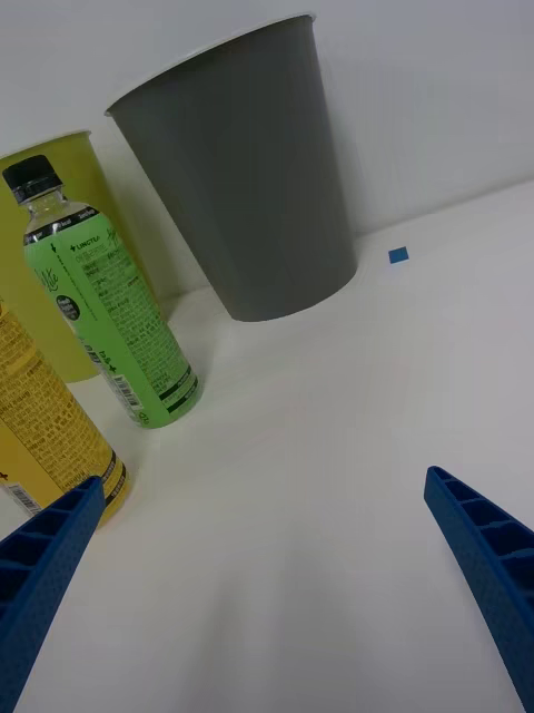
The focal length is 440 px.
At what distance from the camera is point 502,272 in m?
0.36

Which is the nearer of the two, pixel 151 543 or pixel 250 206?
pixel 151 543

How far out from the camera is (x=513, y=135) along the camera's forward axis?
0.49 meters

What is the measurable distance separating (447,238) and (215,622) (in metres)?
0.41

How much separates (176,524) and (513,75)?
54.7 centimetres

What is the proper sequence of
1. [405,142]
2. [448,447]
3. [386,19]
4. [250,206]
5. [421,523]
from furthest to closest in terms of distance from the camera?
[405,142] → [386,19] → [250,206] → [448,447] → [421,523]

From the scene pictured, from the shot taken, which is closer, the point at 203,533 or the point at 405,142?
the point at 203,533

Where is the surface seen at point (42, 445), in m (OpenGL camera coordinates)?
(-0.125, -0.049, -0.244)

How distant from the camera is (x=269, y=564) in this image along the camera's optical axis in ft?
0.68

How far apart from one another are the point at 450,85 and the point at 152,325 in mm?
420

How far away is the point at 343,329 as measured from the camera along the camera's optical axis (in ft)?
1.23

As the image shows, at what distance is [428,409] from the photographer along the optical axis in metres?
0.26

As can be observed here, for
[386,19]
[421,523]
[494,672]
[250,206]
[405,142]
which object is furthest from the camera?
[405,142]

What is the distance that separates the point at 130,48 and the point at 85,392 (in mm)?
385

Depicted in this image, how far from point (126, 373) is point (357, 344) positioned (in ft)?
0.59

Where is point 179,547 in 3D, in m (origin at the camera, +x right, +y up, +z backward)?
(-0.047, -0.104, -0.238)

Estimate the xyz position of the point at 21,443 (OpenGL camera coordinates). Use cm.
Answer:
(-13.4, -4.7, -23.8)

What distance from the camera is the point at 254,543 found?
222 millimetres

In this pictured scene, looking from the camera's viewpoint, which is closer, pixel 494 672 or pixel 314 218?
pixel 494 672

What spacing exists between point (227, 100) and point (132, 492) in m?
0.30

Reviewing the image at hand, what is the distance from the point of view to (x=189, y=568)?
0.734 feet

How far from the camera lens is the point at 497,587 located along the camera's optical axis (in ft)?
0.29

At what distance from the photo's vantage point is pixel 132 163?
0.55m
